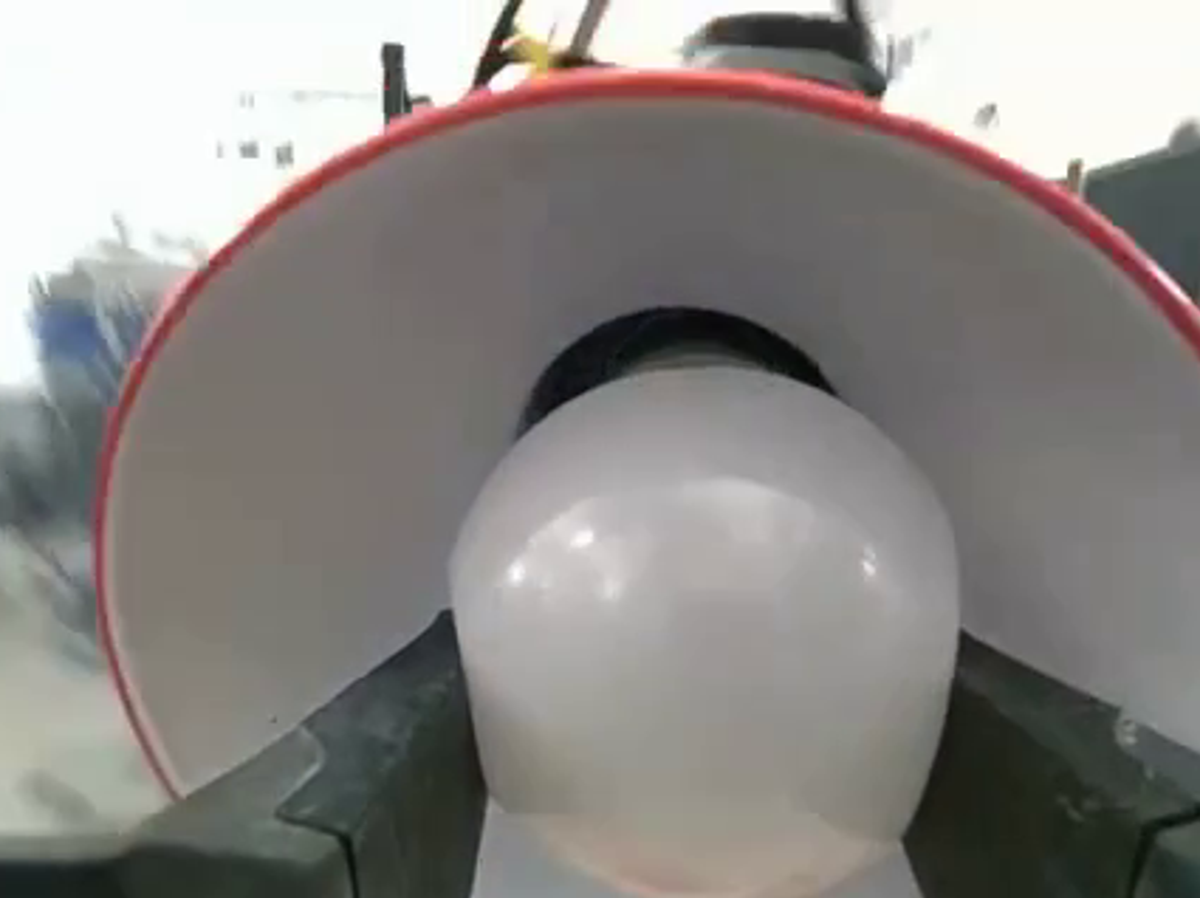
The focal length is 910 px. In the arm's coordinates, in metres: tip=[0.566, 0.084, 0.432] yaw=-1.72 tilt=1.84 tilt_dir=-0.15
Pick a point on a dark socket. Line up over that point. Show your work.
Dark socket: pixel (676, 340)
Where the gripper would land: (680, 662)
Error right in the picture ≈ -0.001 m
Error up in the picture ≈ 0.006 m
Picture right, in the arm's axes = (cos(yaw), sin(yaw)) = (cos(-1.72), sin(-1.72)) = (-0.149, -0.989)
Picture up, in the arm's axes = (-sin(yaw), cos(yaw)) = (0.989, -0.149)
Move = error right · picture right + error up · picture up = -0.001 · (-0.149, -0.989) + 0.006 · (0.989, -0.149) = (0.006, 0.000) m
New position = tip + move = (0.566, 0.084) + (0.006, 0.000) = (0.572, 0.084) m
Length of the move = √(0.006² + 0.000²) = 0.006 m
Lined up before moving (within 0.02 m)? 0.006 < 0.02, so yes
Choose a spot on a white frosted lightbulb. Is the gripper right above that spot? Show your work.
White frosted lightbulb: pixel (707, 628)
Where the gripper would land: (680, 662)
Error right in the picture ≈ -0.001 m
Error up in the picture ≈ -0.028 m, after correcting for the viewing angle (in raw pixels, the point is above the landing spot)
Picture right, in the arm's axes = (cos(yaw), sin(yaw)) = (cos(-1.72), sin(-1.72)) = (-0.149, -0.989)
Picture up, in the arm's axes = (-sin(yaw), cos(yaw)) = (0.989, -0.149)
Move = error right · picture right + error up · picture up = -0.001 · (-0.149, -0.989) + (-0.028) · (0.989, -0.149) = (-0.028, 0.005) m
New position = tip + move = (0.566, 0.084) + (-0.028, 0.005) = (0.538, 0.089) m
Length of the move = √((-0.028)² + 0.005²) = 0.028 m
Lined up (within 0.02 m)? 0.028 ≥ 0.02, so no
